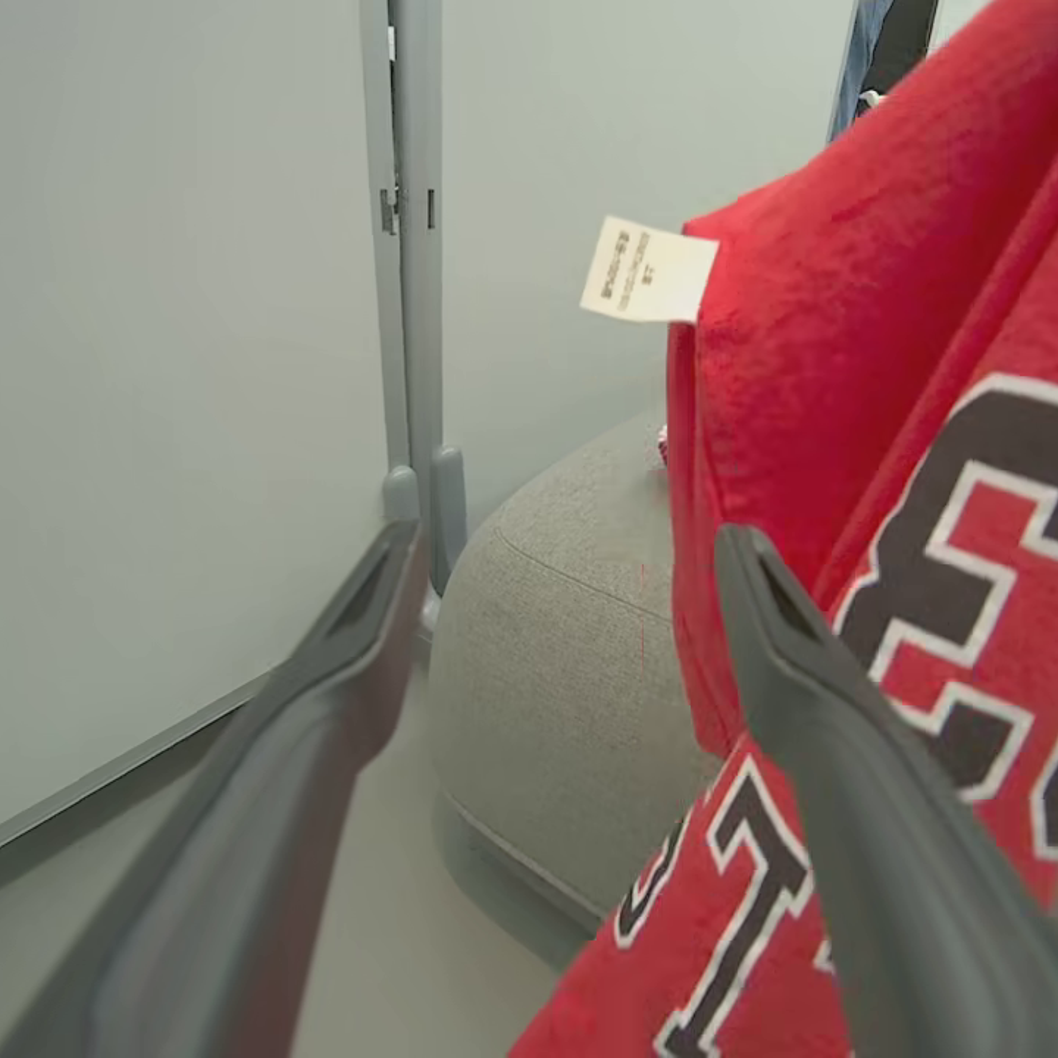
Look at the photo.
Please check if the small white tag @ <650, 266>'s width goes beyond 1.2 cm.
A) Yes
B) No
A

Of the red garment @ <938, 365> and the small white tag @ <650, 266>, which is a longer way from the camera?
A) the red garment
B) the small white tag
B

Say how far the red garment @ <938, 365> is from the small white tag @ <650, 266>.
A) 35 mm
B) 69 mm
B

